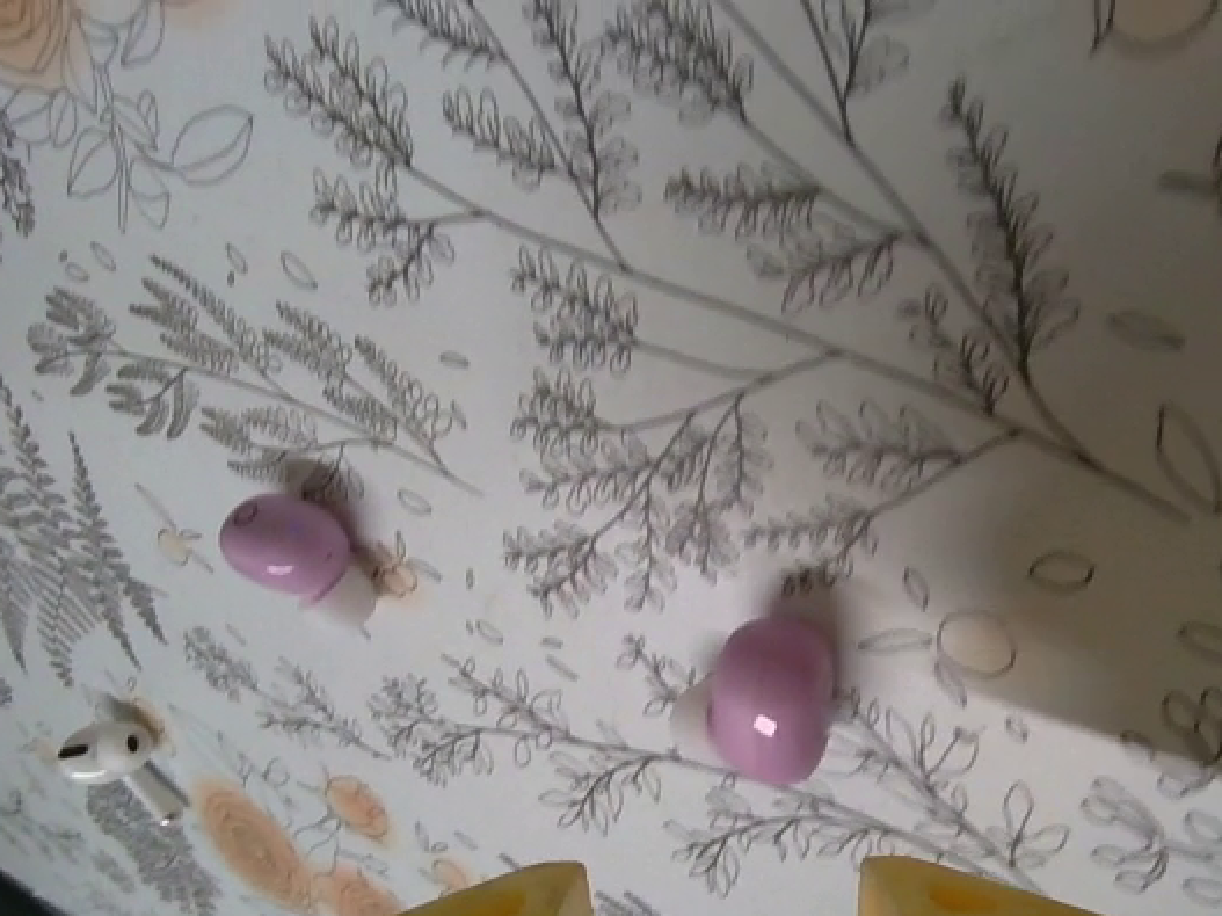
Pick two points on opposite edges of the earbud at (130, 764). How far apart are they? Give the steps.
Physical size ≈ 2.8 cm
Edge pixels: (71, 735), (173, 785)
Size in the image = √((173 − 71)² + (785 − 735)²) = 114 px
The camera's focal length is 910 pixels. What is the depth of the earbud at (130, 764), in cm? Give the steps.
Distance = focal length × physical size / size in the image = 910 × 2.8 / 114 = 22.4 cm
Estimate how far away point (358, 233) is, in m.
0.122
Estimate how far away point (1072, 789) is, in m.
0.107
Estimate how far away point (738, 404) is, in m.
0.106
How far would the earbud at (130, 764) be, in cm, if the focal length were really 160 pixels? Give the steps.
Distance = focal length × physical size / size in the image = 160 × 2.8 / 114 = 3.9 cm
